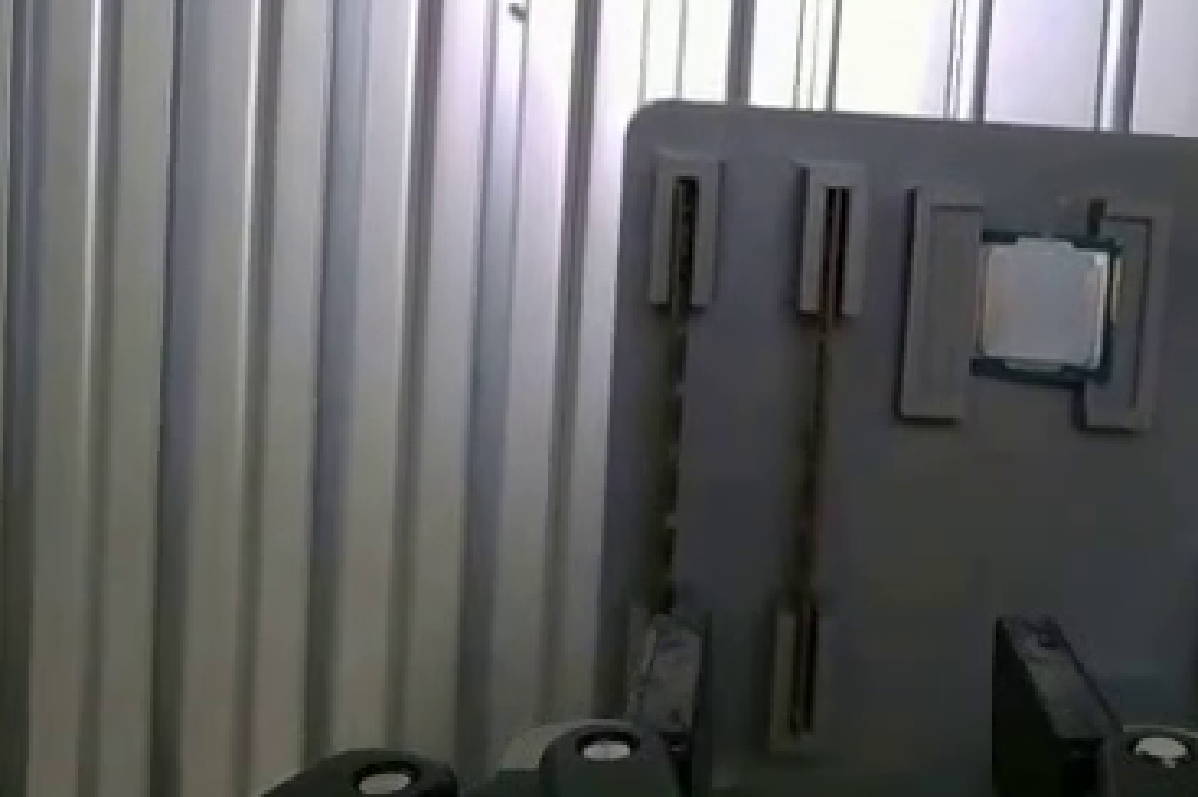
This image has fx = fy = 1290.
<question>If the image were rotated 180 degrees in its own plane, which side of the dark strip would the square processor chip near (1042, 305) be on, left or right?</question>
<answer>left</answer>
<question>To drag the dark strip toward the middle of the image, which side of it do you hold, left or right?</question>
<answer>left</answer>
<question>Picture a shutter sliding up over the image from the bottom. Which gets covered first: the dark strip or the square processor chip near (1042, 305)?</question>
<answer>the dark strip</answer>
